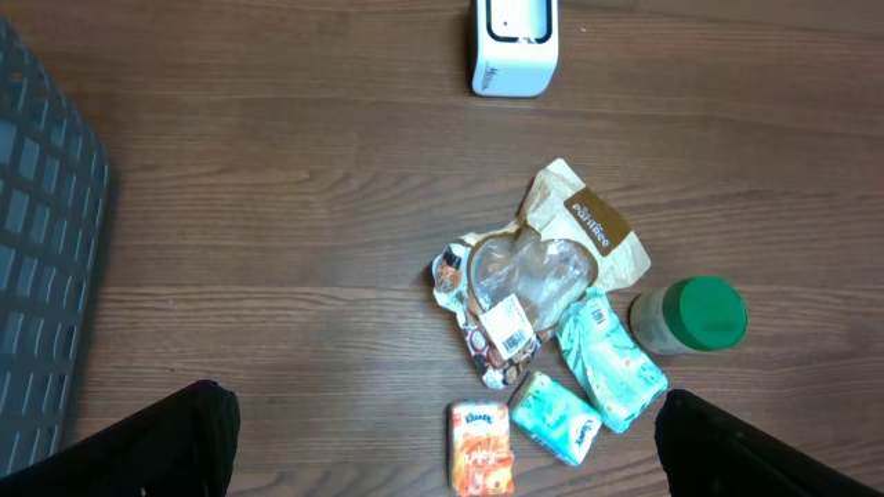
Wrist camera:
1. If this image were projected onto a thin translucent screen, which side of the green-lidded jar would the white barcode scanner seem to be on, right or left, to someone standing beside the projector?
left
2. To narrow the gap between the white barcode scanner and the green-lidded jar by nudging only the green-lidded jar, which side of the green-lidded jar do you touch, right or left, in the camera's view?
right
